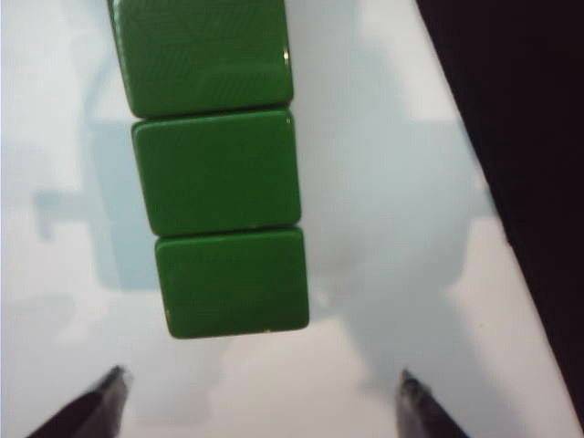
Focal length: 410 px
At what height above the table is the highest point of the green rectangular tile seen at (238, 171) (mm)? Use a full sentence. Measured up from the table, the highest point of the green rectangular tile seen at (238, 171) is at 44 mm.
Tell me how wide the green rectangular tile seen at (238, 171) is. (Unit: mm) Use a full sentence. The green rectangular tile seen at (238, 171) measures 42 mm across.
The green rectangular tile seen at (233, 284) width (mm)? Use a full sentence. For the green rectangular tile seen at (233, 284), the width is 43 mm.
